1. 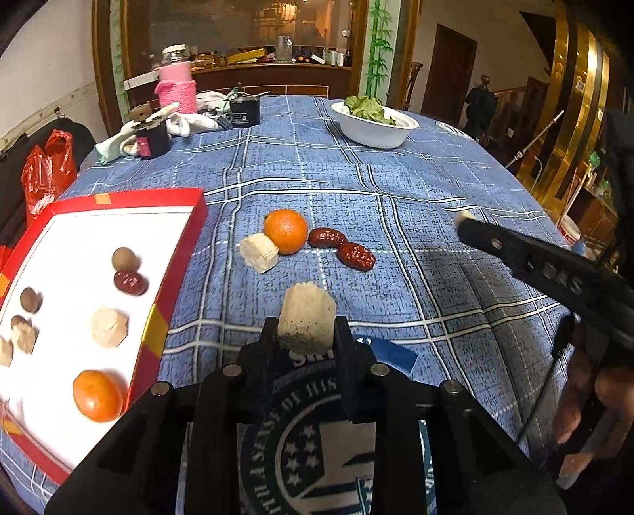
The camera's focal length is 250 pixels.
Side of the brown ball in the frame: left.
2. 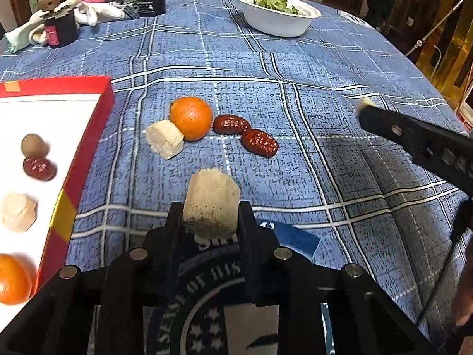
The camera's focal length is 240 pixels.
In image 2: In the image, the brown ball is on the left.
